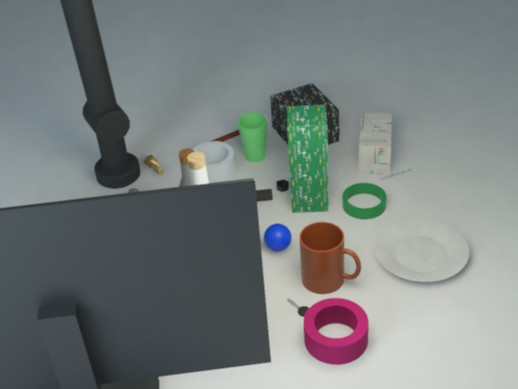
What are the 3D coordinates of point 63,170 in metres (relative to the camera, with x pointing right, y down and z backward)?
(-0.455, -0.056, -1.946)

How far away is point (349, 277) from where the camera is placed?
61.99 inches

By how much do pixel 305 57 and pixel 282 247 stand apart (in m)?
0.784

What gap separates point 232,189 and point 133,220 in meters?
0.143

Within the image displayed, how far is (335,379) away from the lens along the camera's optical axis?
1430 mm

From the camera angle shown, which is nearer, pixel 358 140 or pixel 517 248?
pixel 517 248

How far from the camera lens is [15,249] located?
1149 mm

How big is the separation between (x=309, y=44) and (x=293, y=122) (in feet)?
2.432

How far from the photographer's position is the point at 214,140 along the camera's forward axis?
6.485 feet

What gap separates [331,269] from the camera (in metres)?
1.548

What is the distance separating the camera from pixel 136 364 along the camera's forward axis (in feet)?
4.342

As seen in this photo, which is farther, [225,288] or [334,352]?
[334,352]

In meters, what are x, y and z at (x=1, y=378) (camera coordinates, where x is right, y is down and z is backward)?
(-0.404, 0.288, -1.311)

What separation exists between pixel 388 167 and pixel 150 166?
54.4 centimetres

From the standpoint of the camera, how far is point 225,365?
4.421ft

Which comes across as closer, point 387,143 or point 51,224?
point 51,224

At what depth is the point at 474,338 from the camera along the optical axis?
147.9cm
